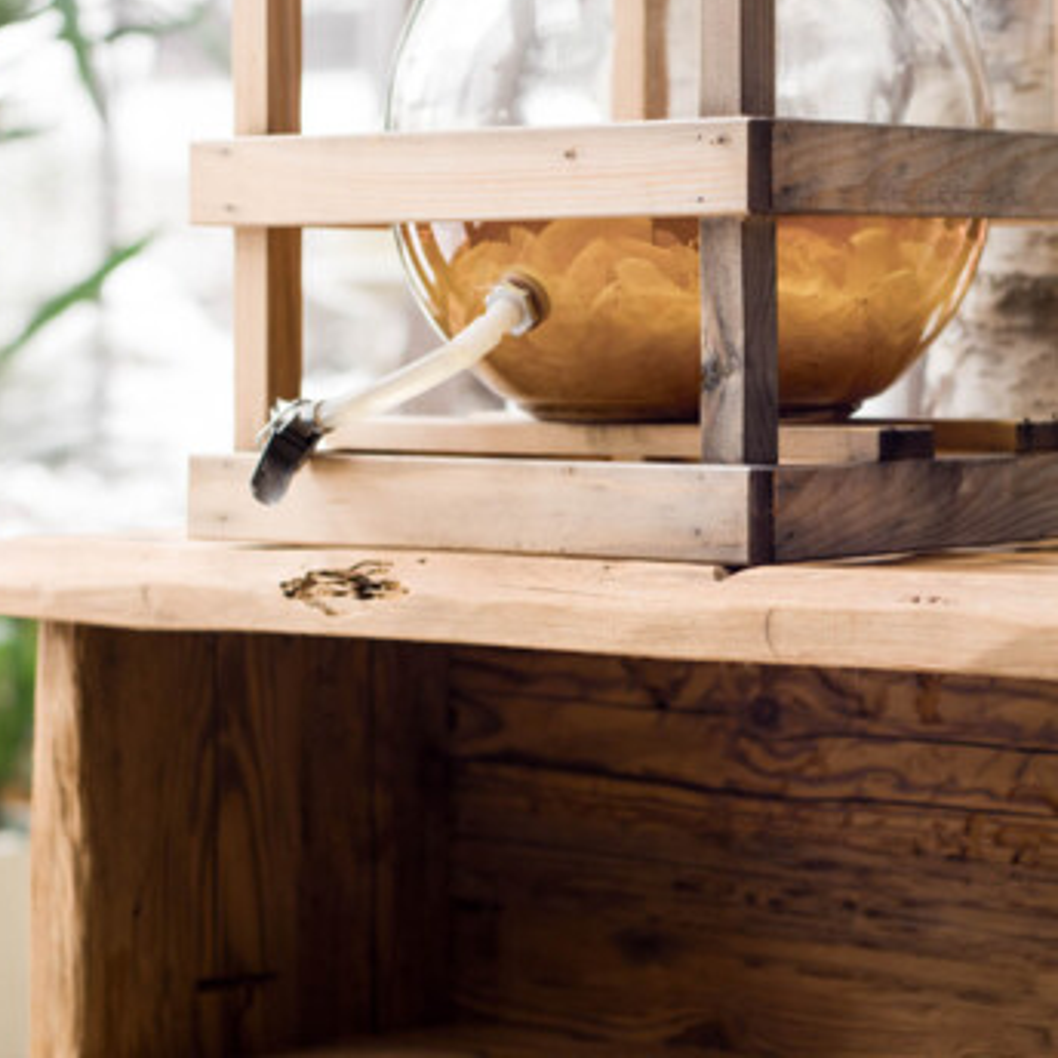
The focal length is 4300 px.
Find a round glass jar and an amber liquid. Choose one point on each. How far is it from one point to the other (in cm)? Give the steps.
Round glass jar: at (635, 56), depth ≈ 291.4 cm
Amber liquid: at (659, 312), depth ≈ 264.2 cm
Difference across the image ≈ 16.2 cm
Depth difference = 291.4 − 264.2 = 27.2 cm
Total distance = √(difference across the image² + depth difference²) = √(16.2² + 27.2²) = 31.7 cm
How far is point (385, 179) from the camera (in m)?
2.681
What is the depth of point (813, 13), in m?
2.708
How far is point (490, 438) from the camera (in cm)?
284.0
